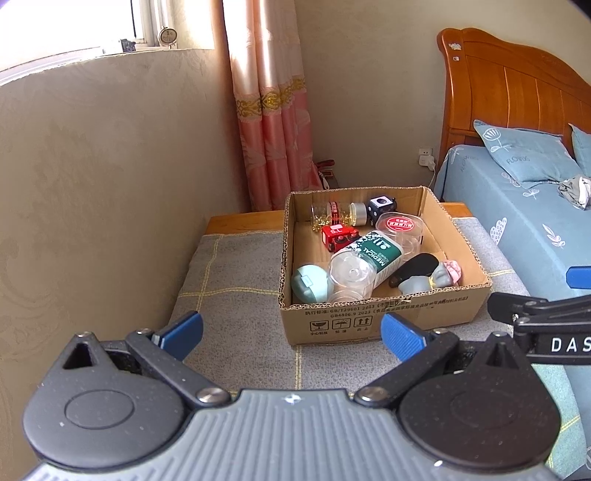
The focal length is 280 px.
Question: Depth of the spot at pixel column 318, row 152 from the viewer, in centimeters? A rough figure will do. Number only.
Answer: 140

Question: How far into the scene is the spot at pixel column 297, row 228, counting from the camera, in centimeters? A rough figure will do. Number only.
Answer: 47

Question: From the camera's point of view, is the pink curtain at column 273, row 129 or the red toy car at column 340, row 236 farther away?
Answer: pink curtain

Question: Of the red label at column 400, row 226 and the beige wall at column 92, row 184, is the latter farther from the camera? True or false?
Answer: false

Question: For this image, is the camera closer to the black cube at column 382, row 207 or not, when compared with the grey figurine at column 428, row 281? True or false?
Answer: false

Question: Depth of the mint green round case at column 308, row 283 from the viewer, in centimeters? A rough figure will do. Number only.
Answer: 34

